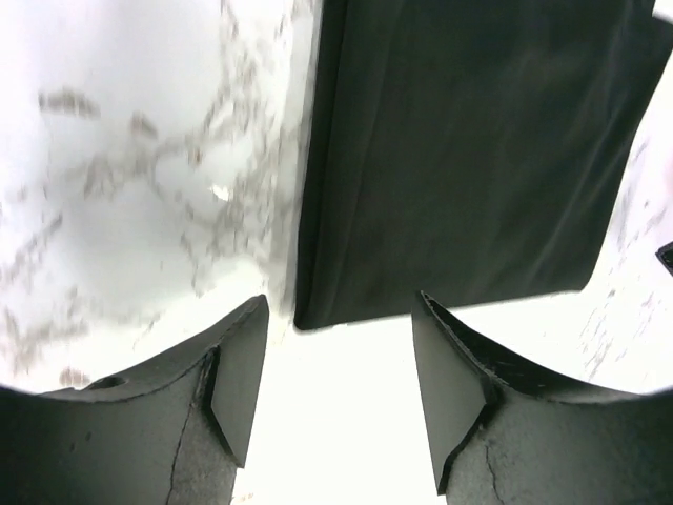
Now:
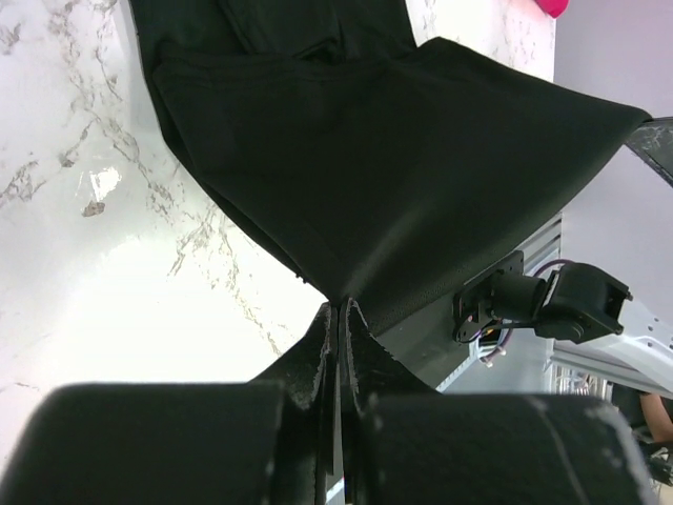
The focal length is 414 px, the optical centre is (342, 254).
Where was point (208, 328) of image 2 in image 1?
out of view
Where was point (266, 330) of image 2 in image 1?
out of view
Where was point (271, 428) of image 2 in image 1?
on the gripper
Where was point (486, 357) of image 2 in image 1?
out of view
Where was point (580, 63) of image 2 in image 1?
out of view
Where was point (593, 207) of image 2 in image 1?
out of view
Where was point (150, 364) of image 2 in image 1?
out of view
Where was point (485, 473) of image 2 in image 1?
on the gripper
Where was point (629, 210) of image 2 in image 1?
out of view
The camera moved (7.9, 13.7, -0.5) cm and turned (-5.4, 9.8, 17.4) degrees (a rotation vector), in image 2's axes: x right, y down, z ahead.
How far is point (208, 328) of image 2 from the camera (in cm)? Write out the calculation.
Match in image 1: out of view, so can't triangulate
Depth ≈ 26.5 cm
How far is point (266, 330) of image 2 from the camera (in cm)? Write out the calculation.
Match in image 1: out of view, so can't triangulate
Depth ≈ 30.0 cm
